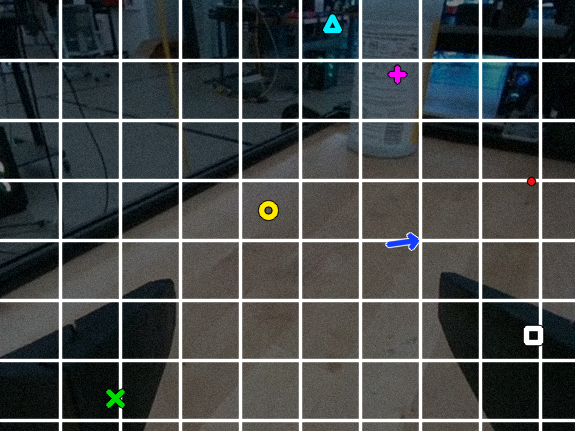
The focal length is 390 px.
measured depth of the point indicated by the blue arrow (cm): 38.8
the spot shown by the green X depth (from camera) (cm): 7.2
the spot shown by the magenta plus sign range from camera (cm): 52.4
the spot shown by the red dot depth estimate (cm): 51.9
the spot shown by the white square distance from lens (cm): 7.3
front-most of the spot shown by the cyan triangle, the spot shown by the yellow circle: spot shown by the yellow circle
